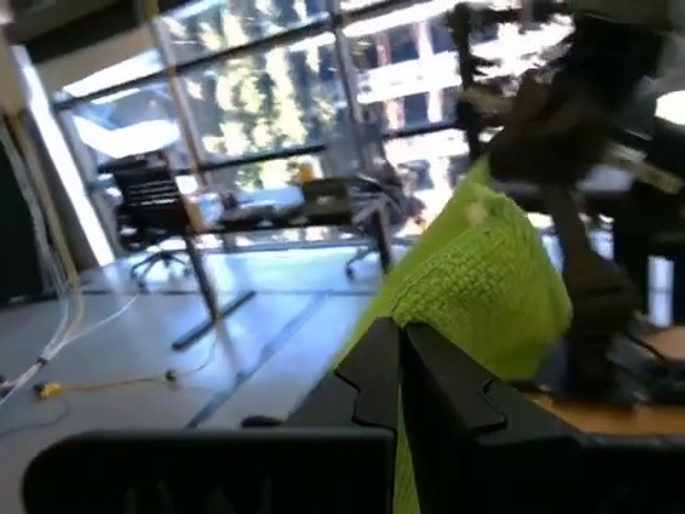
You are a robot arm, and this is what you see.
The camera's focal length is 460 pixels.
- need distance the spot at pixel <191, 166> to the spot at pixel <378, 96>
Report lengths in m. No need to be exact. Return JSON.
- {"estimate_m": 1.9}
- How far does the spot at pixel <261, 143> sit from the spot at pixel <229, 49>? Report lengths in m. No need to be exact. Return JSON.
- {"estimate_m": 0.8}
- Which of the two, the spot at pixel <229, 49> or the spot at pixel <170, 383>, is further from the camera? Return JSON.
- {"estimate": "spot at pixel <229, 49>"}
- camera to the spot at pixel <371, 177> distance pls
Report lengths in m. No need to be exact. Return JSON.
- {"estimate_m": 2.2}
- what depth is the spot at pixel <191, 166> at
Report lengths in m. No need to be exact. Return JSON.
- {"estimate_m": 4.3}
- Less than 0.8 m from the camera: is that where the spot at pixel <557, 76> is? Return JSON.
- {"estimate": true}
